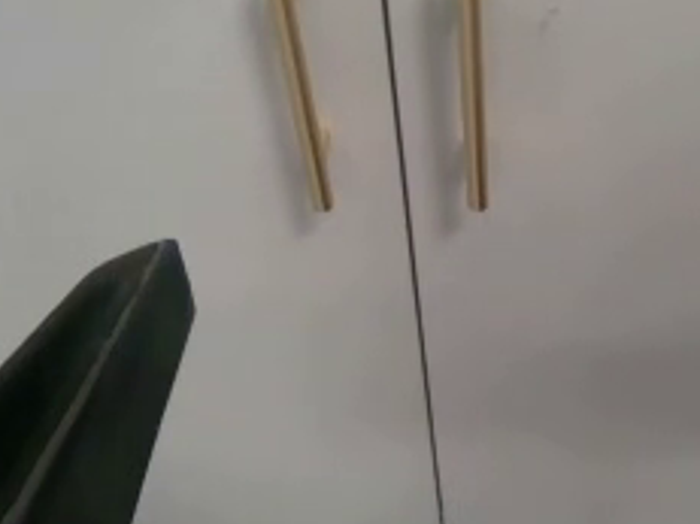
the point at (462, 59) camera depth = 42.6 centimetres
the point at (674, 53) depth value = 43.9 centimetres
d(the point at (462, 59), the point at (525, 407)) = 29.2 centimetres
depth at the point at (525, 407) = 64.4 centimetres
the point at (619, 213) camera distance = 51.2 centimetres
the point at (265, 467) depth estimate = 71.4 centimetres
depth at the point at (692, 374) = 61.0 centimetres
